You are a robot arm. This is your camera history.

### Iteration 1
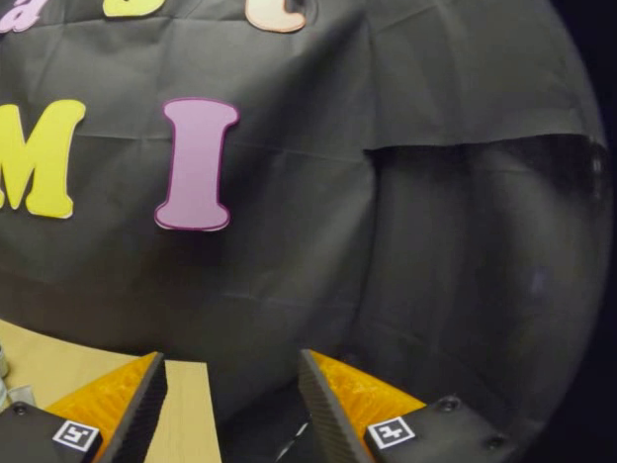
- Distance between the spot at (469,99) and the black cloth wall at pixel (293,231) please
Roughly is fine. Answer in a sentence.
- The black cloth wall at pixel (293,231) lies at a distance from the spot at (469,99) of about 0.55 meters.
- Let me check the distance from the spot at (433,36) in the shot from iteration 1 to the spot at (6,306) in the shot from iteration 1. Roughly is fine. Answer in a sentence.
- The real-world distance between the spot at (433,36) in the shot from iteration 1 and the spot at (6,306) in the shot from iteration 1 is approximately 1.33 meters.

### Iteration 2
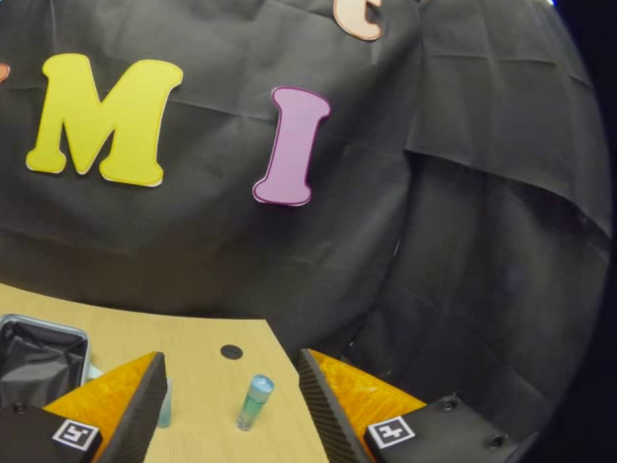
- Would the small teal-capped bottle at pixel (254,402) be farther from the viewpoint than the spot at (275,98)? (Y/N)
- N
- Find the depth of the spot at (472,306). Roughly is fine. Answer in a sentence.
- Seen from the camera, the spot at (472,306) lies at a depth of 0.86 meters.

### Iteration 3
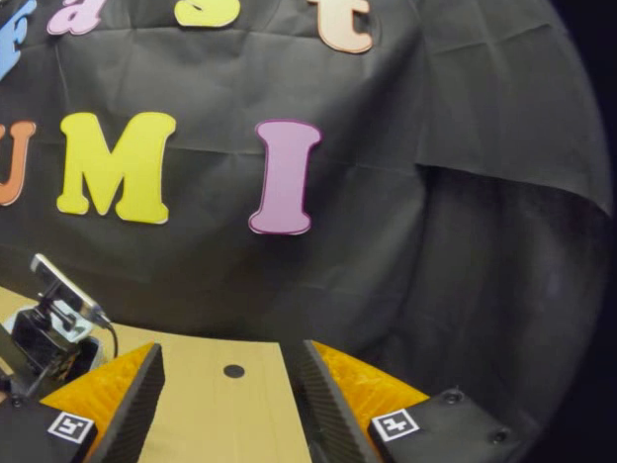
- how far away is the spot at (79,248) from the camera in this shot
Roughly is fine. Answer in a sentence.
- By my estimate, the spot at (79,248) is 0.74 meters from the camera.
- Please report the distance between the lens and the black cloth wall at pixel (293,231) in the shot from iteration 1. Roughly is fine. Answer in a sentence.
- The black cloth wall at pixel (293,231) in the shot from iteration 1 appears at a camera distance of 0.79 meters.
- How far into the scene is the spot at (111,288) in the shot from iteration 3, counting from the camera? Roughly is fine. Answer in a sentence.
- The spot at (111,288) in the shot from iteration 3 lies at roughly 0.78 meters from the camera.
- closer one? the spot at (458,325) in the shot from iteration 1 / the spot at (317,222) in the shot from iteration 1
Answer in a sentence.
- When the spot at (458,325) in the shot from iteration 1 and the spot at (317,222) in the shot from iteration 1 are compared by distance to the camera, the closer is the spot at (458,325) in the shot from iteration 1.
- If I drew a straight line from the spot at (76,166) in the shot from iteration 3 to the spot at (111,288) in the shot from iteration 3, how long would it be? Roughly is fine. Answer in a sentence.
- The segment joining the spot at (76,166) in the shot from iteration 3 and the spot at (111,288) in the shot from iteration 3 has a length of 0.41 meters.
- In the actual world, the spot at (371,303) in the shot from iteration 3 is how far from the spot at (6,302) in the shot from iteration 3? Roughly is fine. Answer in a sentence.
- The spot at (6,302) in the shot from iteration 3 lies at a distance from the spot at (371,303) in the shot from iteration 3 of about 1.21 meters.
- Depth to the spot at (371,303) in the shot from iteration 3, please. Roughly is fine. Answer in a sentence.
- The camera is separated from the spot at (371,303) in the shot from iteration 3 by 0.99 meters.
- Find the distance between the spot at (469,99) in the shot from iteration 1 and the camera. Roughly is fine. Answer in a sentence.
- From the lens, the spot at (469,99) in the shot from iteration 1 is about 0.58 meters away.
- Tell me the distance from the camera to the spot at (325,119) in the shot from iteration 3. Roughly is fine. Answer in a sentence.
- The spot at (325,119) in the shot from iteration 3 sits 0.80 meters from the camera.
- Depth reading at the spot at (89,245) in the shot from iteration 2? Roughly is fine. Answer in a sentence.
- The range from the camera to the spot at (89,245) in the shot from iteration 2 is 0.65 meters.
